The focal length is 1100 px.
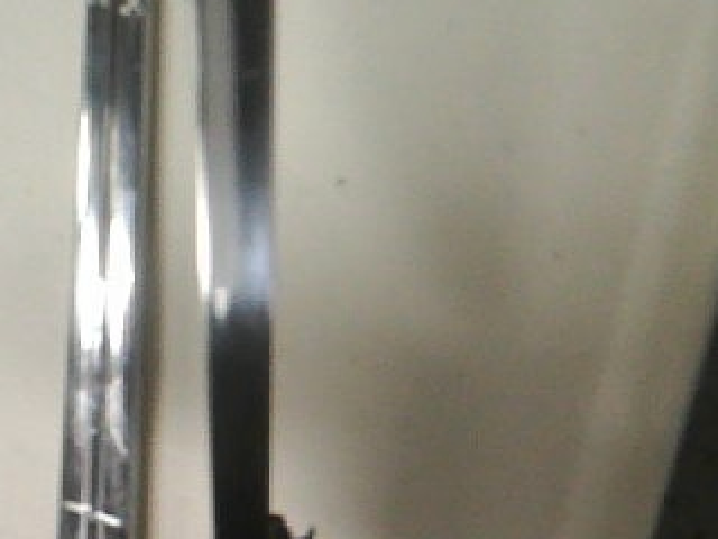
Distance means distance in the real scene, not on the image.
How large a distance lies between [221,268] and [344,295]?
0.04m

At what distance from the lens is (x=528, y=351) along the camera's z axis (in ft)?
0.48

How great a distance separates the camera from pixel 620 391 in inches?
5.72

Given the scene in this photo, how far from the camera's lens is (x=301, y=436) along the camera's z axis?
0.15m

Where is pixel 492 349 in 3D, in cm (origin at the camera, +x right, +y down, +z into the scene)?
(1.7, 1.0, 14.7)

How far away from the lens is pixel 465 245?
145mm

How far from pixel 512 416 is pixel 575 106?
0.04 m

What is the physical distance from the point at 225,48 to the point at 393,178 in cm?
4.6

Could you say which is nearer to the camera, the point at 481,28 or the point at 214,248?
the point at 214,248

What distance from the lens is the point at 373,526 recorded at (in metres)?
0.15

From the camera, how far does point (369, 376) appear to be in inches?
5.92

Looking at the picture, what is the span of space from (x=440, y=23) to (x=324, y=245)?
3.1 centimetres

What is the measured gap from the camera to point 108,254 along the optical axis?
15.2 centimetres

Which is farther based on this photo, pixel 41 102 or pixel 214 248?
pixel 41 102

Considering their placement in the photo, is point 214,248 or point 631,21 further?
point 631,21

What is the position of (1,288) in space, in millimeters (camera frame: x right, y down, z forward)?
(-52, 3, 156)

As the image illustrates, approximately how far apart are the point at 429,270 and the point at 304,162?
0.02 metres

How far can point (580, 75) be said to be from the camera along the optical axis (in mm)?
139

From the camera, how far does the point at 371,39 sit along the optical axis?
142 millimetres

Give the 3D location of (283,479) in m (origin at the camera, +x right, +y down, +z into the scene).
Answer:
(-0.011, 0.030, 0.155)
